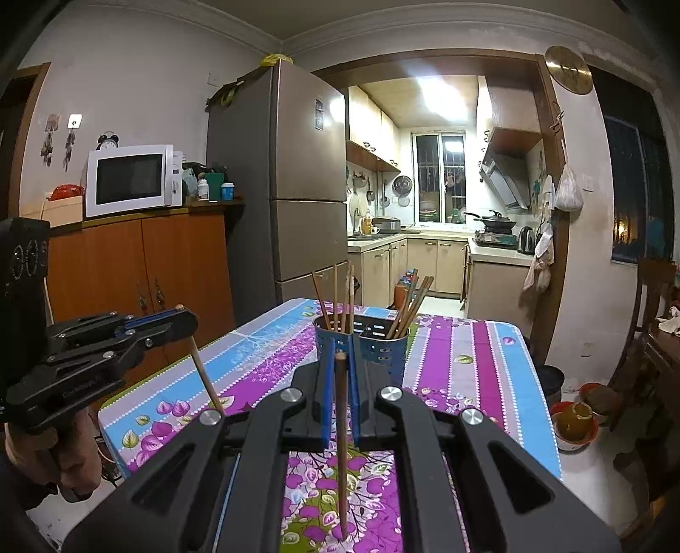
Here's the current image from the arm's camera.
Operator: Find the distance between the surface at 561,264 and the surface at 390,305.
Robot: Straight line: 1867 millimetres.
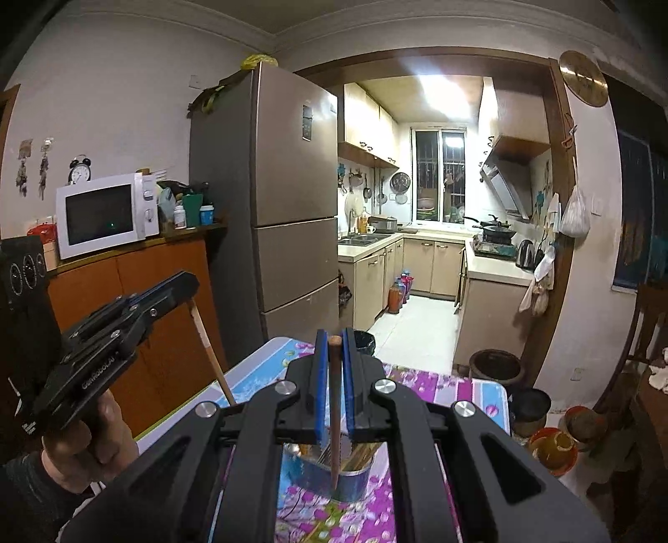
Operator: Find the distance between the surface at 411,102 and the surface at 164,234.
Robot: Straight line: 2705 millimetres.
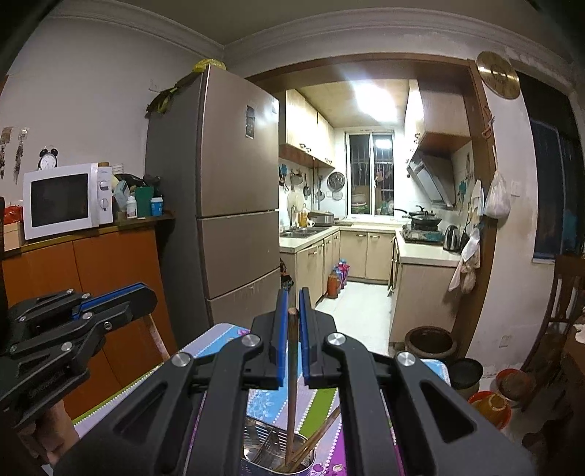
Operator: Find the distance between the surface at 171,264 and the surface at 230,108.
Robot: Straight line: 796 millimetres.
